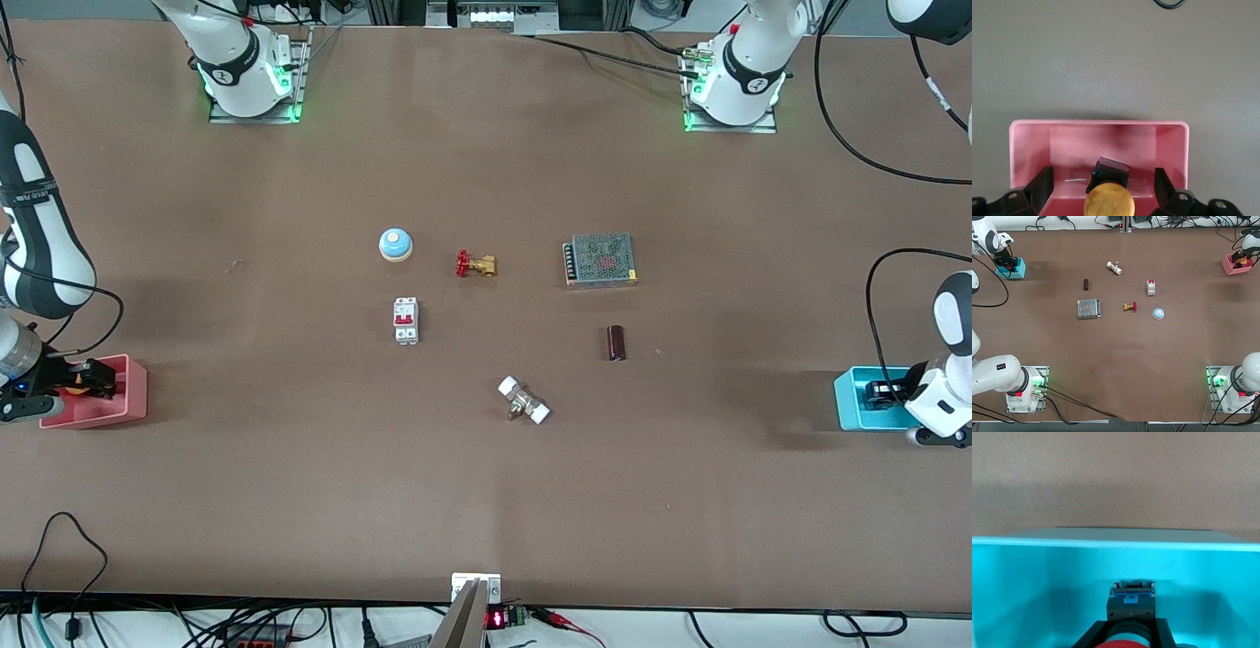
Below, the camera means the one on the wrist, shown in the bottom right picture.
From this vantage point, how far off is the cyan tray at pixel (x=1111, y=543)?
12.1 centimeters

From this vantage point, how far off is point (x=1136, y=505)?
18.3 centimeters

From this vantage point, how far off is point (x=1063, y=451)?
18.5 centimeters

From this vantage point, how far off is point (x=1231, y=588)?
15.5 centimeters

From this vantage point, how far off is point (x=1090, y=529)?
17.7 centimeters

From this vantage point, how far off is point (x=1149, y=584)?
19.1 centimeters

